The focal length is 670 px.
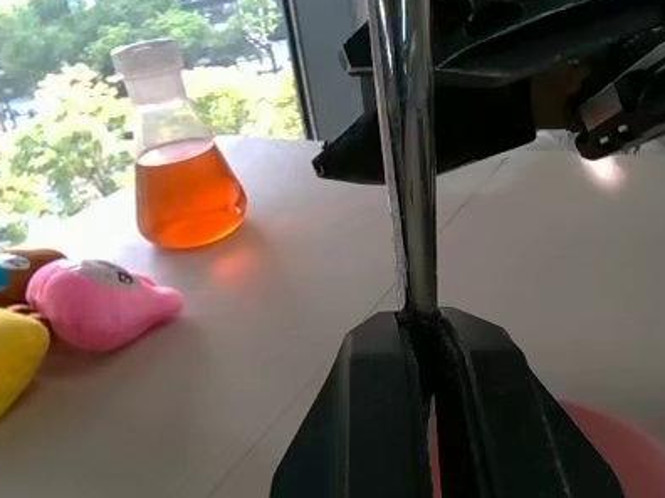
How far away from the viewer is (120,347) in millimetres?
486

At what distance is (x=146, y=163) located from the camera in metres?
0.591

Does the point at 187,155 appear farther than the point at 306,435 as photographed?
Yes

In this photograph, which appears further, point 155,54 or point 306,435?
point 155,54

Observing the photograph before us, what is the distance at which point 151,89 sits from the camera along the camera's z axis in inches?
22.83

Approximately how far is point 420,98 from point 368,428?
4.1 cm

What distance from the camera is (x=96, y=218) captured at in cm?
73.1

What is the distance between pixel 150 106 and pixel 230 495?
1.208 ft

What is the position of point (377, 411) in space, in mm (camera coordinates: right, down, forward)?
(5, 17, 70)

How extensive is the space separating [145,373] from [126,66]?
26.9 cm

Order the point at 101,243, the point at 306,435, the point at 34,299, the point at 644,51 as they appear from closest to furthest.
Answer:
the point at 306,435 → the point at 644,51 → the point at 34,299 → the point at 101,243

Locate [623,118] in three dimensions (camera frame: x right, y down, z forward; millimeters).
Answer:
(66, -30, 150)

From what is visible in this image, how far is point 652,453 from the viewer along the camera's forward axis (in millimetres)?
230

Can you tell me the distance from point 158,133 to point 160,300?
6.70 inches

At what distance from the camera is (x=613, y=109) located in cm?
15.1

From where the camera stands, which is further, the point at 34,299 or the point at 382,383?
the point at 34,299

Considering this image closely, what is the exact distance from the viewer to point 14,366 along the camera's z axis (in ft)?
1.425

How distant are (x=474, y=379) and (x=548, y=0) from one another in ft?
0.263

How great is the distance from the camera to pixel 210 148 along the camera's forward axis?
609mm

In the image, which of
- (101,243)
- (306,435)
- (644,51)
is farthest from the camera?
(101,243)

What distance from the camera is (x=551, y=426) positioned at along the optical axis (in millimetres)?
67

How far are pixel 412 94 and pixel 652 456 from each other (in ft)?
0.669

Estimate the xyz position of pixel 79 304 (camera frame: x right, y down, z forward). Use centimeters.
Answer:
(-17.4, 3.8, 46.1)
